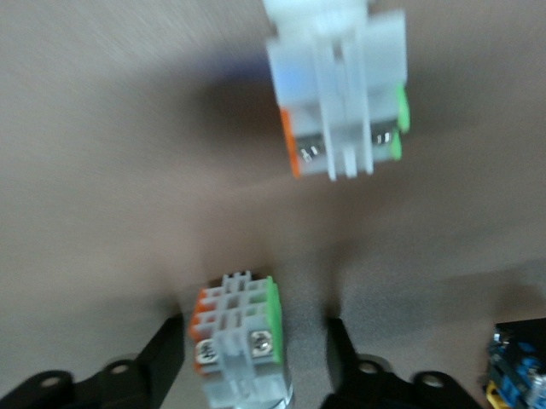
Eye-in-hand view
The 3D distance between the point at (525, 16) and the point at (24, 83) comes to 164 mm.
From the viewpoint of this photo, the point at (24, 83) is 109 mm away.
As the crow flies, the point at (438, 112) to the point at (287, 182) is 60 mm.
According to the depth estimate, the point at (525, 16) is 105 mm from the camera.
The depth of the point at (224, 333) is 118 mm.
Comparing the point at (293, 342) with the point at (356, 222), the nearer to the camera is the point at (356, 222).
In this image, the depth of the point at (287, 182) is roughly 126 mm.
